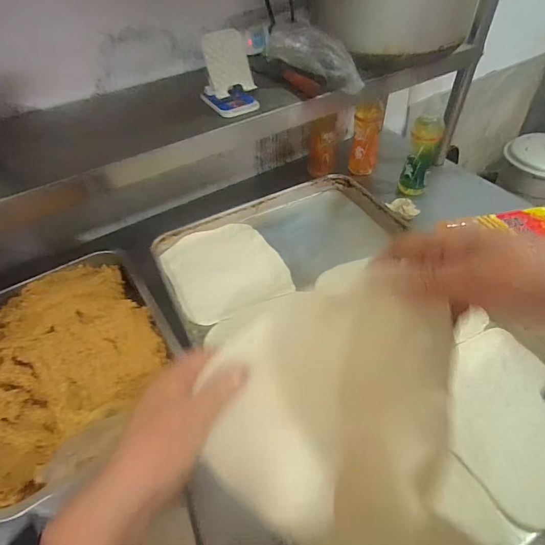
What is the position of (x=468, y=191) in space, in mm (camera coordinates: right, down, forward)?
(539, -222, 1044)

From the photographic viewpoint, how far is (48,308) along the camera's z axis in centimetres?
52.2

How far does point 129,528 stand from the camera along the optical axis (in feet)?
0.787

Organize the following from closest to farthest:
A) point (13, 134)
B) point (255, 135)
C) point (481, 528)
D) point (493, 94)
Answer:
point (481, 528) → point (13, 134) → point (255, 135) → point (493, 94)

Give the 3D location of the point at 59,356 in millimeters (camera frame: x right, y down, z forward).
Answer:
(-286, 112, 509)

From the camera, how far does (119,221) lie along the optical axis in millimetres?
960

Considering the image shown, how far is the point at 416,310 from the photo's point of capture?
0.268 m

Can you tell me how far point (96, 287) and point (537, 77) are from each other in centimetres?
183.0

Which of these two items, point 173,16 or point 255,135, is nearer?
point 173,16

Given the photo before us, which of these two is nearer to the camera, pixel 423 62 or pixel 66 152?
pixel 66 152

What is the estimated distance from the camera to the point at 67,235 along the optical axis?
0.904m

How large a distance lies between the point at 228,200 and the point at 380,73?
0.492 meters

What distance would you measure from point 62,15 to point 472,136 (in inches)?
59.94

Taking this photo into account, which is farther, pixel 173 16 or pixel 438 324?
pixel 173 16

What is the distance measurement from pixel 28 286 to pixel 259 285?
0.368 metres

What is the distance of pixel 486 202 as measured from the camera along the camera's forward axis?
102.1 centimetres

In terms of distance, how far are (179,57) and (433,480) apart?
2.764 ft

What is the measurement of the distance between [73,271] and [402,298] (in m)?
0.560

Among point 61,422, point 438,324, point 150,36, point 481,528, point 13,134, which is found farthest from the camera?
point 150,36

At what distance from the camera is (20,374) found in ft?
1.634

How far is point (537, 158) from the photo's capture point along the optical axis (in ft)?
4.620

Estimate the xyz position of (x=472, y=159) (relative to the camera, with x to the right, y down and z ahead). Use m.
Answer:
(0.872, -0.491, 1.649)

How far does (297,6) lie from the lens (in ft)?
2.530
